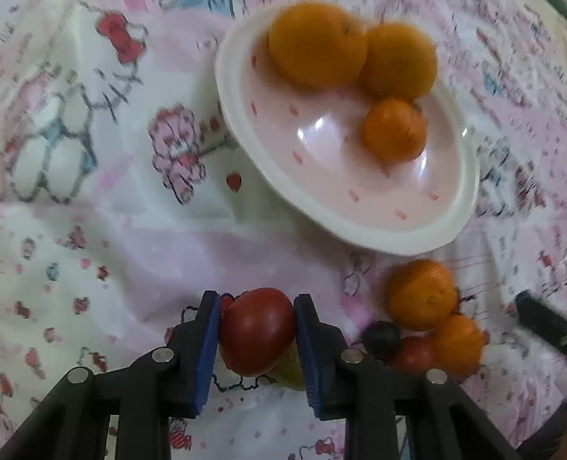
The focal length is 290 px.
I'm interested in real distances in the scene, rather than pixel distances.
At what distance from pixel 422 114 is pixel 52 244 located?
26.6 cm

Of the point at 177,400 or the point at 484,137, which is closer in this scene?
the point at 177,400

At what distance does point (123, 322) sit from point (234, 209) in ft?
0.259

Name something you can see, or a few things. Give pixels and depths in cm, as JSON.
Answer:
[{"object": "dark round fruit", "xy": [382, 340], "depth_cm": 15.4}, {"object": "red tomato", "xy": [257, 329], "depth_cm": 10.3}, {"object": "small green fruit", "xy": [292, 370], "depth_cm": 12.3}, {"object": "cartoon-print cloth", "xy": [91, 219], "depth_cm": 10.9}]

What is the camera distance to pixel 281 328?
0.106m

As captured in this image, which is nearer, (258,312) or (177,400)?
(177,400)

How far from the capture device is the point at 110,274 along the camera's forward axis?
0.379ft

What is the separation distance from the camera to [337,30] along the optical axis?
0.434 feet

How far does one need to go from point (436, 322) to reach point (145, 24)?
26.6cm

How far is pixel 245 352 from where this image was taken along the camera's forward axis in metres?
0.101

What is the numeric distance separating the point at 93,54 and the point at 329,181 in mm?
157

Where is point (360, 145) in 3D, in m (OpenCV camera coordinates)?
(0.052, -0.056, 0.180)

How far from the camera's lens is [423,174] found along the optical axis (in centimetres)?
19.0

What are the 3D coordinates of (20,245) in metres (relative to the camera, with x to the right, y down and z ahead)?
(-0.127, 0.008, 0.096)

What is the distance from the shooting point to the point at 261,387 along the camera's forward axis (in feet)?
0.438

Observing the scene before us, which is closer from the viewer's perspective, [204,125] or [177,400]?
[177,400]

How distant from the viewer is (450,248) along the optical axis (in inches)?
7.17

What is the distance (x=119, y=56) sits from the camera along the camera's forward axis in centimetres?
12.6
